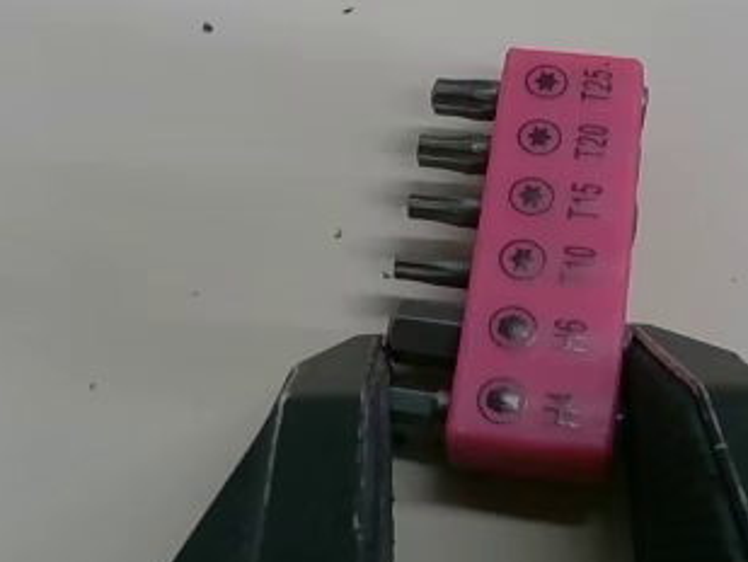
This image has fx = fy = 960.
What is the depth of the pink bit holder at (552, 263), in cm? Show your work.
Physical size ≈ 1.5 cm
Endpoints: (473, 255), (629, 272)
Size in pixels = √((629 − 473)² + (272 − 255)²) = 157 px
Depth = focal length × physical size ÷ size in pixels = 960 × 1.5 ÷ 157 = 9.2 cm
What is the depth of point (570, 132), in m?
0.099
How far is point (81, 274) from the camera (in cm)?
10.6
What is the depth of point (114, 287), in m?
0.105
